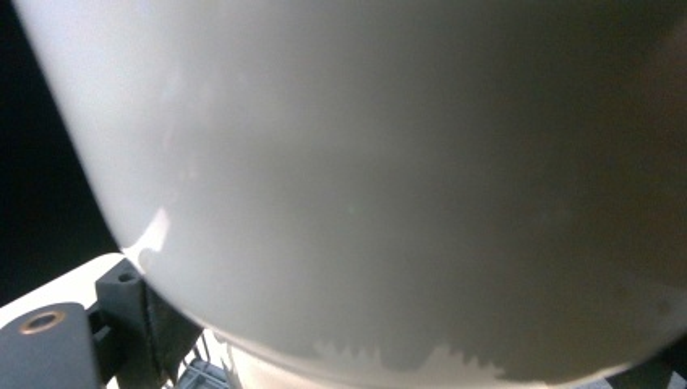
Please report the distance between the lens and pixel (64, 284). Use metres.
0.460 m
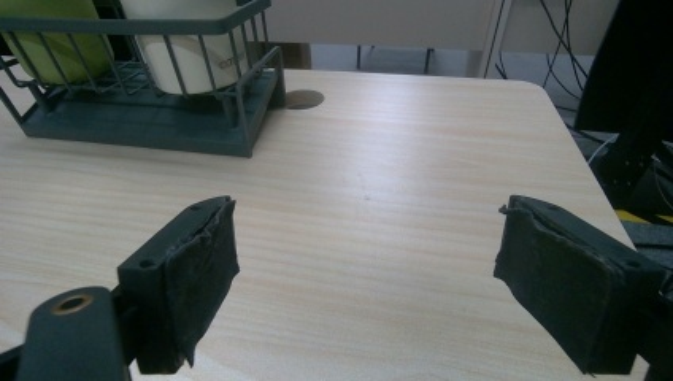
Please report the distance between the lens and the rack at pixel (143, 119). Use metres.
0.298 m
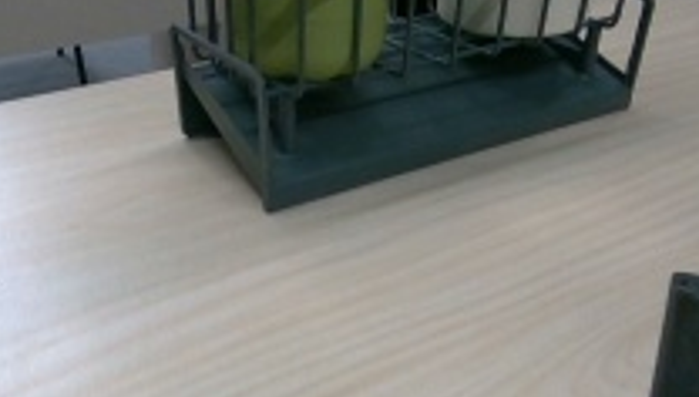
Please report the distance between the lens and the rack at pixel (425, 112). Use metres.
0.364 m
